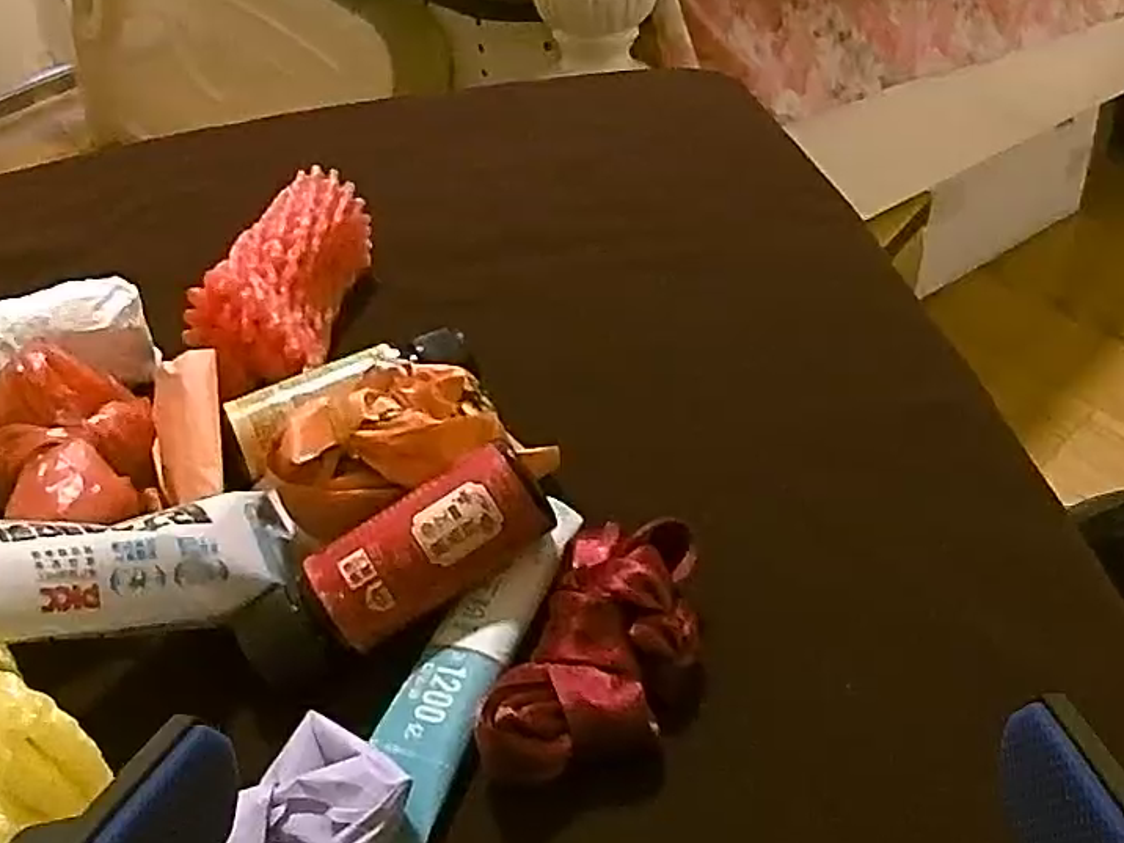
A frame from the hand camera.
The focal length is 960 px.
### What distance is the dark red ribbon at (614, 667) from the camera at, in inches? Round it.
The depth is 7 in.

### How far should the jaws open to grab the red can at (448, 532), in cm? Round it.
2 cm wide.

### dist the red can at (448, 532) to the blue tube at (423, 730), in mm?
roughly 38 mm

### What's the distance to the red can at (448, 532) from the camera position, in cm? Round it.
That's 18 cm.

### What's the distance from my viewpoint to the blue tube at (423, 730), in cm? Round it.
Maybe 17 cm.

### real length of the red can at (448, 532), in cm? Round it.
About 5 cm.

